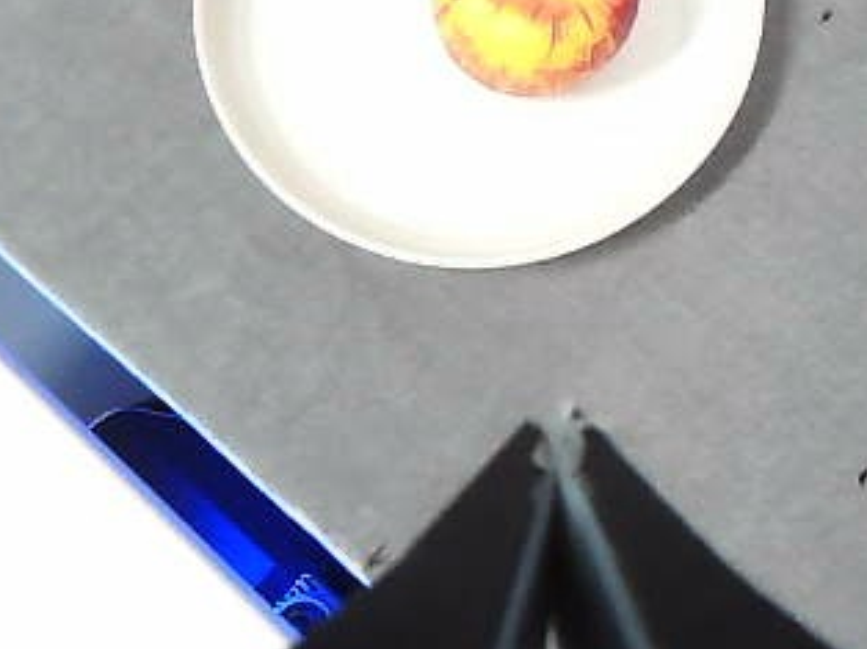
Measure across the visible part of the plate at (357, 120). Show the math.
Physical size ~ 20.5 cm
Edge pixels: (194, 5), (766, 5)
Apparent size = 766 - 194 = 572 px
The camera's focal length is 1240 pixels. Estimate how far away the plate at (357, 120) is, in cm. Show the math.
Depth = focal length * physical size / apparent size = 1240 * 20.5 / 572 = 44.4 cm
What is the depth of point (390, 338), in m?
0.431
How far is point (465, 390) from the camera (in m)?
0.425
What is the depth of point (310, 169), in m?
0.437
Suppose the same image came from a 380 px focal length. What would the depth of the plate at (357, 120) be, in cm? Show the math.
Depth = focal length * physical size / apparent size = 380 * 20.5 / 572 = 13.6 cm
